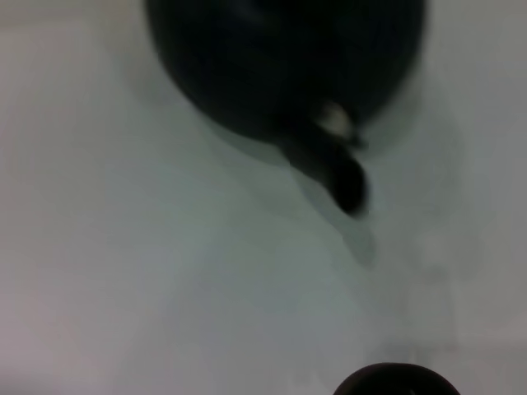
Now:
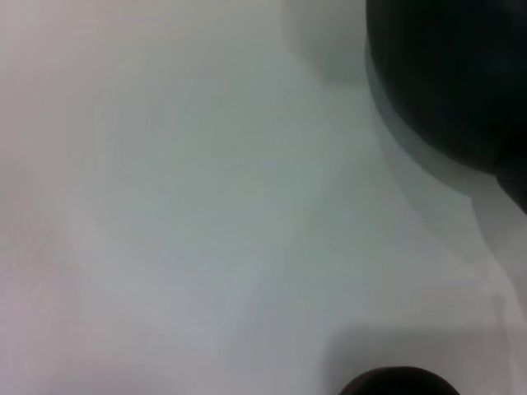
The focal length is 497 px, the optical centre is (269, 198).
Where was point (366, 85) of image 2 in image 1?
[175, 93]
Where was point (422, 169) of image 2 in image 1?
[236, 150]
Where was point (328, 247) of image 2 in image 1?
[165, 231]
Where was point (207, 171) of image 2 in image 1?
[47, 193]
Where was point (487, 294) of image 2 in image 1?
[307, 238]
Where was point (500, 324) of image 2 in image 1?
[322, 260]
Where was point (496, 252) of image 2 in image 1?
[309, 203]
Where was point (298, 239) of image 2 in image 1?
[137, 231]
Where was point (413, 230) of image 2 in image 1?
[236, 201]
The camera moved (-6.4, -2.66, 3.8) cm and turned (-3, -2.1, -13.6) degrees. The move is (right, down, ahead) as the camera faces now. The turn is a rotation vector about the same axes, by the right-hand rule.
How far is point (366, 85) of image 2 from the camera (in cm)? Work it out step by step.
Same point in image 1: (175, 93)
Lens distortion: small
Corrected for the turn = (175, 93) rotated by (3, 2.1, 13.6) degrees = (223, 49)
Parallax in x = 223 - 366 = -143 px
Pixels from centre = 223 - 269 = -46 px
Depth = (focal length * move right - pixels from centre * move ahead) / parallax = (497 * (-6.4) - (-46) * 3.8) / (-143) = (-3180.8 - (-174.8)) / (-143) = -3006 / (-143) = 21.0 cm
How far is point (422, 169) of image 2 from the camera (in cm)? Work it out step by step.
Same point in image 1: (236, 150)
Lens distortion: small
Corrected for the turn = (236, 150) rotated by (3, 2.1, 13.6) degrees = (269, 120)
Parallax in x = 269 - 422 = -153 px
Pixels from centre = 269 - 269 = 0 px
Depth = (focal length * move right - pixels from centre * move ahead) / parallax = (497 * (-6.4) - 0 * 3.8) / (-153) = (-3180.8 - 0) / (-153) = -3180.8 / (-153) = 20.8 cm
